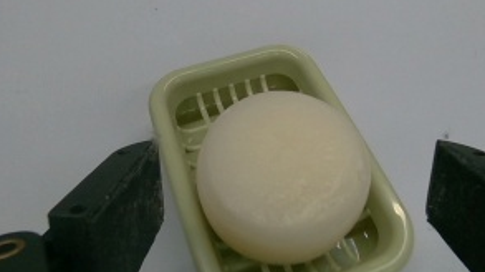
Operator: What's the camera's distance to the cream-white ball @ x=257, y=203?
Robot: 12.7 cm
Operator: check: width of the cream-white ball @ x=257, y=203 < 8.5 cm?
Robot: yes
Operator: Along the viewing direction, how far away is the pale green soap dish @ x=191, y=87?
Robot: 17.7 cm
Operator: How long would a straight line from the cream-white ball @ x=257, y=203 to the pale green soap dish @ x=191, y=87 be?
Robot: 7.7 cm
